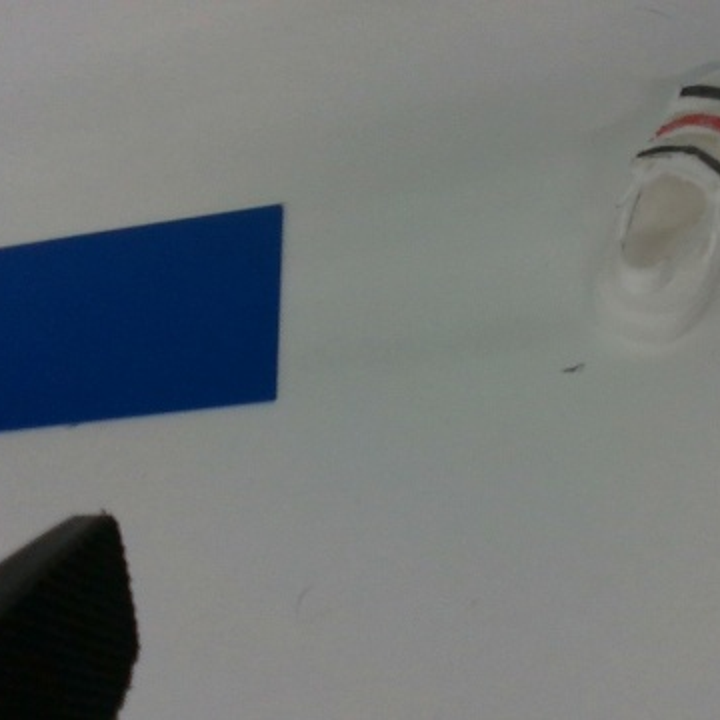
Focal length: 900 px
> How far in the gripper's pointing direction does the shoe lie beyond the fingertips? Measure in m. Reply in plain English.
Estimated 0.26 metres.
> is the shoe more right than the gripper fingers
yep
